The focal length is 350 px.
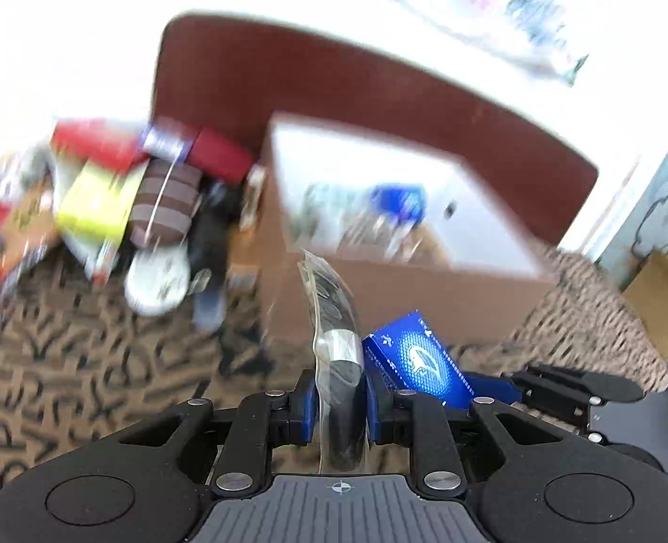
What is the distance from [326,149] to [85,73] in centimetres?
34.8

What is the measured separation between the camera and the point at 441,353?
0.644 ft

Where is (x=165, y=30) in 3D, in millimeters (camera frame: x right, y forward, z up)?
(-197, 311, 288)

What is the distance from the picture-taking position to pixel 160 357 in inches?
10.40

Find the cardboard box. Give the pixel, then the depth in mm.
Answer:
(399, 298), 297 mm

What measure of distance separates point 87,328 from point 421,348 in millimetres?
276

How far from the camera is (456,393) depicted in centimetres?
18.0

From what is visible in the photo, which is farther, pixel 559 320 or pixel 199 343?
pixel 559 320

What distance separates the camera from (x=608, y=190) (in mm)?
717

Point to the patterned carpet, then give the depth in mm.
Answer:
(86,351), 241 mm

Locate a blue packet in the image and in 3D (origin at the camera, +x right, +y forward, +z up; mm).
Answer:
(395, 199), at (86, 482, 100)

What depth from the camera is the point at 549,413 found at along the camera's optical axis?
167mm

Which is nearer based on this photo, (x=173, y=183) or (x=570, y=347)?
(x=173, y=183)

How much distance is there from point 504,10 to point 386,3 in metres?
0.17

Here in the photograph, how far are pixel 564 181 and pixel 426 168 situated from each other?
1.190 feet

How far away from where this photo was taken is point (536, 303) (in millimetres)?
358

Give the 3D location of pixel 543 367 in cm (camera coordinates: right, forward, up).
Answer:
(13.6, 19.6, -6.1)

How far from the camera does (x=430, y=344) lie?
196 mm

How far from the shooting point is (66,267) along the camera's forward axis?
0.955ft

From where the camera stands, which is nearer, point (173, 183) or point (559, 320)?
point (173, 183)

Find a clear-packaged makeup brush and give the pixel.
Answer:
(334, 351)
